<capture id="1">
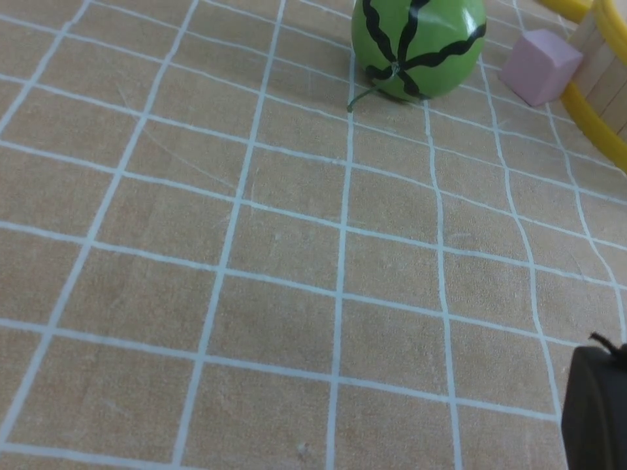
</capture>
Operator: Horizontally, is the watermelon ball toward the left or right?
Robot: right
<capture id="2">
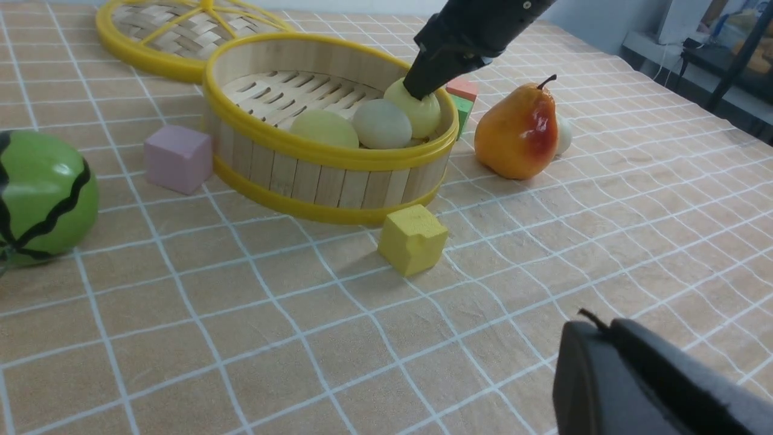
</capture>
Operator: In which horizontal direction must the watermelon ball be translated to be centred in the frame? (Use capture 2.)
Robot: right
